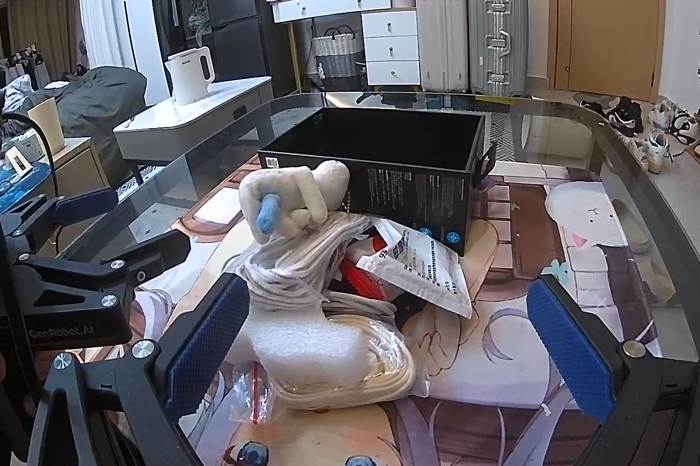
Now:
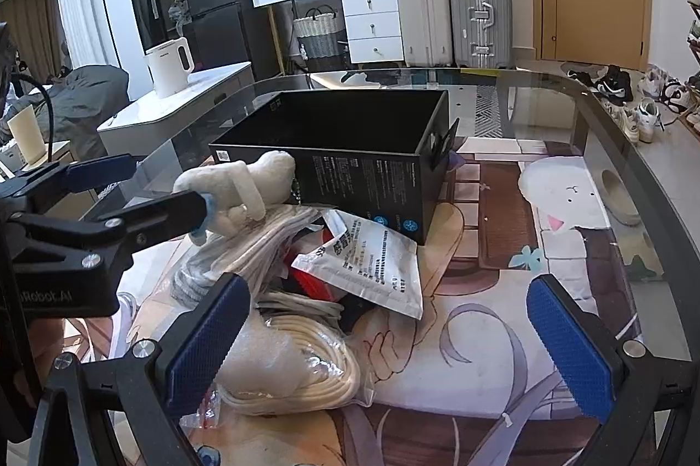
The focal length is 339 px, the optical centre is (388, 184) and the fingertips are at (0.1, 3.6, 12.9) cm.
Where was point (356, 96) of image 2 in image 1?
[399, 115]
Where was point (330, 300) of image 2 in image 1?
[385, 300]
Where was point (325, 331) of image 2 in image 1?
[382, 328]
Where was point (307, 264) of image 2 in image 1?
[371, 264]
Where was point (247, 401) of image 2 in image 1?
[306, 395]
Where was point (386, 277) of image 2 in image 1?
[439, 280]
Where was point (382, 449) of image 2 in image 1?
[434, 438]
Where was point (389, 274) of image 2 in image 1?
[441, 278]
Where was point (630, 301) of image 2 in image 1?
[647, 309]
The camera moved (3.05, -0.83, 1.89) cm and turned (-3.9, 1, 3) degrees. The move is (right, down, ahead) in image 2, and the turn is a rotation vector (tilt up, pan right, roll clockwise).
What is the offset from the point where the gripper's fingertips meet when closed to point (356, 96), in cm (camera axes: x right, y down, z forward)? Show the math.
Same point in image 1: (399, 115)
Lens distortion: small
Corrected for the turn = (399, 115) rotated by (3.9, -1, -3) degrees = (389, 90)
Shift in x = 389 - 356 = 33 px
Pixels from centre = 389 - 388 = 1 px
Depth = (focal length × move right - pixels from centre × move ahead) / shift = (339 × 3.05 - 1 × 1.89) / 33 = (1033.95 - 1.89) / 33 = 1032.06 / 33 = 31.3 cm
Right of the camera ≈ -3.0 cm
Down from the camera ≈ -8.3 cm
Offset = (right, down, depth) - fingertips = (-3.0, -8.3, 31.3) - (0.1, 3.6, 12.9) = (-3.1, -11.9, 18.4) cm
Would the fingertips close on that exact spot? no
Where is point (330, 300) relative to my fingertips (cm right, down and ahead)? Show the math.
Same point in image 1: (385, 300)
Lens distortion: small
Corrected for the turn = (385, 300) rotated by (3.9, -1, -3) degrees = (385, 275)
Shift in x = 385 - 330 = 55 px
Pixels from centre = 385 - 388 = -3 px
Depth = (focal length × move right - pixels from centre × move ahead) / shift = (339 × 3.05 - (-3) × 1.89) / 55 = (1033.95 - (-5.67)) / 55 = 1039.62 / 55 = 18.9 cm
Right of the camera ≈ -3.4 cm
Down from the camera ≈ 6.8 cm
Offset = (right, down, depth) - fingertips = (-3.4, 6.8, 18.9) - (0.1, 3.6, 12.9) = (-3.5, 3.2, 6.0) cm
Would the fingertips close on that exact spot? no
